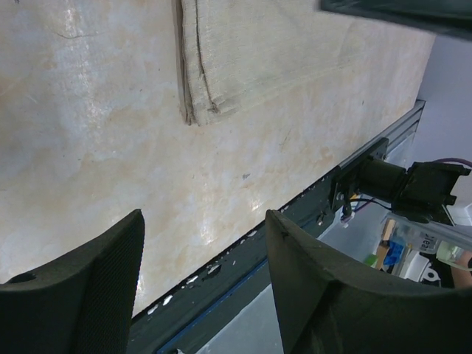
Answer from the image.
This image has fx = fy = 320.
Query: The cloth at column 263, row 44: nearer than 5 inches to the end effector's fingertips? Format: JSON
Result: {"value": false}
